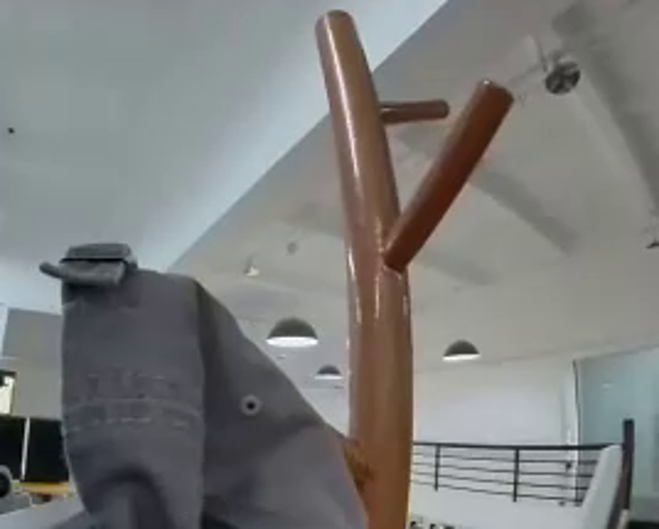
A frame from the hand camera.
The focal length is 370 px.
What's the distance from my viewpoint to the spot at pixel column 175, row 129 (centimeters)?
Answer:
roughly 226.4 cm
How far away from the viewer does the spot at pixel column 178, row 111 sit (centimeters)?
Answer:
roughly 226.2 cm
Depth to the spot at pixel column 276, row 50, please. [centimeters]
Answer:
roughly 135.8 cm
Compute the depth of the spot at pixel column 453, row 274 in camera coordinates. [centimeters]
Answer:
roughly 583.8 cm
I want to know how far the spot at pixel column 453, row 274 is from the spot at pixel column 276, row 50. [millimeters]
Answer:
roughly 4969 mm
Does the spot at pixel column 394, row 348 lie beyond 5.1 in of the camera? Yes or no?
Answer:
yes
